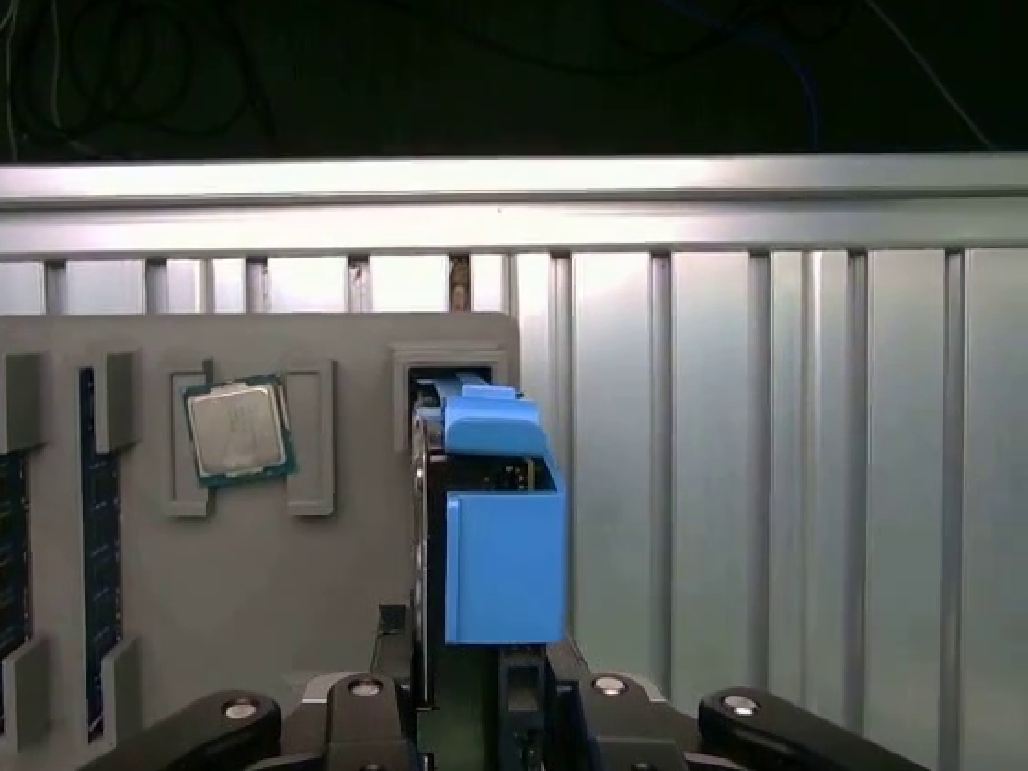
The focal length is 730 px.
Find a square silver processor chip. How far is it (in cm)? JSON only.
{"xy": [238, 418], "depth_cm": 26.7}
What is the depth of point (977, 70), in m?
1.11
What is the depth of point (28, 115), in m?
1.10
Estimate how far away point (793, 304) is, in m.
0.29
